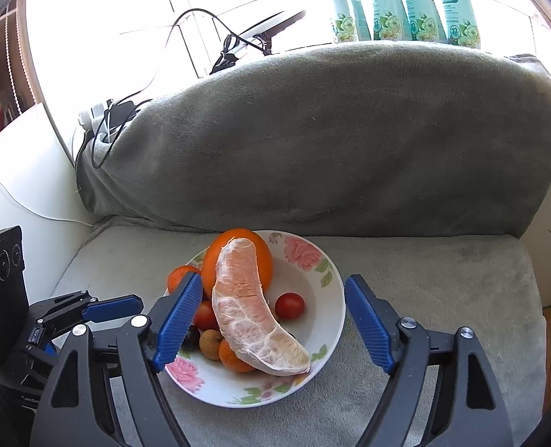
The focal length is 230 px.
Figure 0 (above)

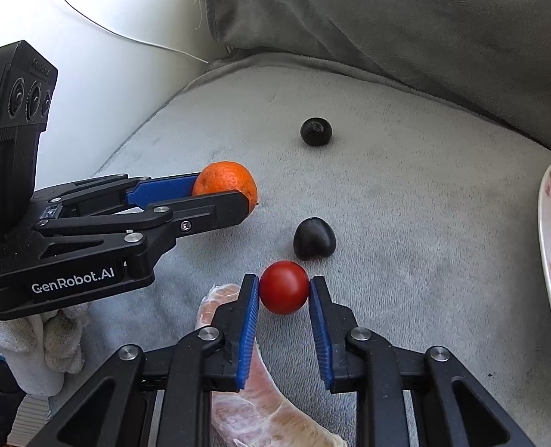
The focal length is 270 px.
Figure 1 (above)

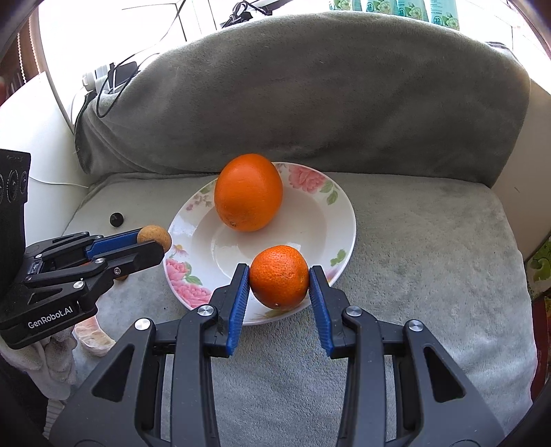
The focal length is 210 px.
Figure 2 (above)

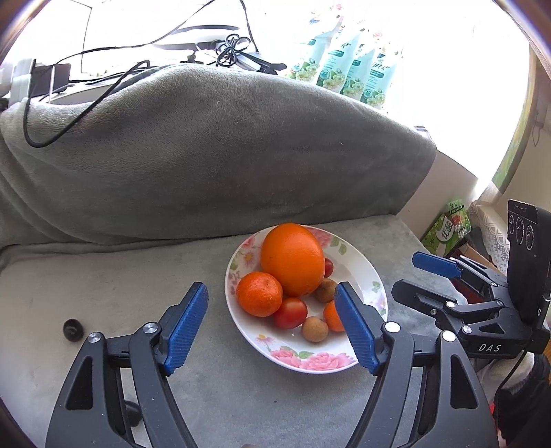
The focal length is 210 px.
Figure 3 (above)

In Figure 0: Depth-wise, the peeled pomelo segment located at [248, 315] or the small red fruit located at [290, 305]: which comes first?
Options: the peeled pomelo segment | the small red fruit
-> the peeled pomelo segment
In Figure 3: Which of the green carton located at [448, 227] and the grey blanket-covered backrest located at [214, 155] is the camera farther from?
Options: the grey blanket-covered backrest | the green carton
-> the green carton
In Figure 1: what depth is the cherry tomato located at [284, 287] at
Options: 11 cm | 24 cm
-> 11 cm
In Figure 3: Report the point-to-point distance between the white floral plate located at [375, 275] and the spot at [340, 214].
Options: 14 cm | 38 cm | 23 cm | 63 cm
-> 14 cm
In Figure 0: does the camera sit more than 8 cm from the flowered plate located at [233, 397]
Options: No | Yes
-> Yes
